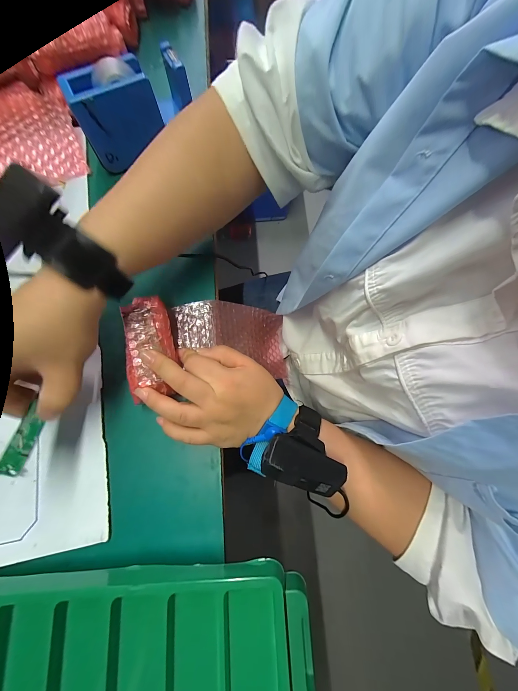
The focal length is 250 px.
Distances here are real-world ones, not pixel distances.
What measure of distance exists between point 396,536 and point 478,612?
6.0 centimetres

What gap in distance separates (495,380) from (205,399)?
0.198m

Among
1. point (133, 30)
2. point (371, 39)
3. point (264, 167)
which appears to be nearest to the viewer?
point (371, 39)

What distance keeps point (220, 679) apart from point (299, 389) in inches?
12.13

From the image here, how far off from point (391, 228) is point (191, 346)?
0.209m

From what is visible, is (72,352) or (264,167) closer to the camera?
(72,352)

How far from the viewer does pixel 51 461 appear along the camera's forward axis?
9.40 inches

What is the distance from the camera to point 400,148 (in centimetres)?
15.7

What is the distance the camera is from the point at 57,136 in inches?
12.15

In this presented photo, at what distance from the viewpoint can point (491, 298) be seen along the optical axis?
15.9 centimetres

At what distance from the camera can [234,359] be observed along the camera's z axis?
0.843 feet

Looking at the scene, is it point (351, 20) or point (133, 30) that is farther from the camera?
point (133, 30)

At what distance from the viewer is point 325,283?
0.235m

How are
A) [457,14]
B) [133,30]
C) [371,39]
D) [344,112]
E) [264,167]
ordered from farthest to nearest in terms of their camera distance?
[133,30] → [264,167] → [344,112] → [371,39] → [457,14]

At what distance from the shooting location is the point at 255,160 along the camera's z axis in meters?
0.220

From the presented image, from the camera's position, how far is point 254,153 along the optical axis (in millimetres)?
216

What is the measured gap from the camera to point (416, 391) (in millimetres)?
172

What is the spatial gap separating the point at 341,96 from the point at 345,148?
3.4 cm

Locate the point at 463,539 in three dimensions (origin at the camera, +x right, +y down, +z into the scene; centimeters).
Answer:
(16.1, 15.2, 19.8)

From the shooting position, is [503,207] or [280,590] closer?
[503,207]

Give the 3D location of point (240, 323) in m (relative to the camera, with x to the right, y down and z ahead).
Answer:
(-0.023, -0.027, 0.313)

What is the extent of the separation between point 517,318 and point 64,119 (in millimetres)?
504

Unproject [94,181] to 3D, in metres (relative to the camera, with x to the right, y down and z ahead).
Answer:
(-0.217, -0.217, 0.332)
